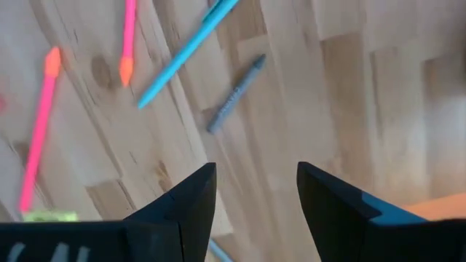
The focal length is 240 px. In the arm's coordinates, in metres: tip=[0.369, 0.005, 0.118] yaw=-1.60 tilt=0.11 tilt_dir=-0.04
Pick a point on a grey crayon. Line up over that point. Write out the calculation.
Grey crayon: pixel (234, 94)
Going straight down, the gripper lands at: (248, 117)
Gap right in the image ≈ -0.013 m
Gap up in the image ≈ 0.022 m
Image right, in the arm's axes = (cos(yaw), sin(yaw)) = (cos(-1.60), sin(-1.60)) = (-0.029, -1.000)
Image up, in the arm's axes = (-sin(yaw), cos(yaw)) = (1.000, -0.029)
Move = gap right × image right + gap up × image up = -0.013 × (-0.029, -1.000) + 0.022 × (1.000, -0.029) = (0.022, 0.012) m
Target = tip + move = (0.369, 0.005) + (0.022, 0.012) = (0.391, 0.017) m
Length of the move = √(0.022² + 0.012²) = 0.025 m
Already lined up (within 0.02 m)? 0.025 ≥ 0.02, so no
